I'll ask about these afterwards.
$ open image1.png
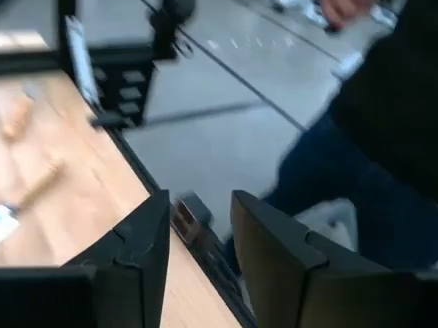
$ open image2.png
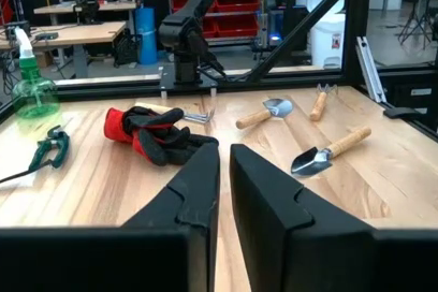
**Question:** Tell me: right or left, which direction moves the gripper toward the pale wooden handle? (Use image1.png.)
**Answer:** Left

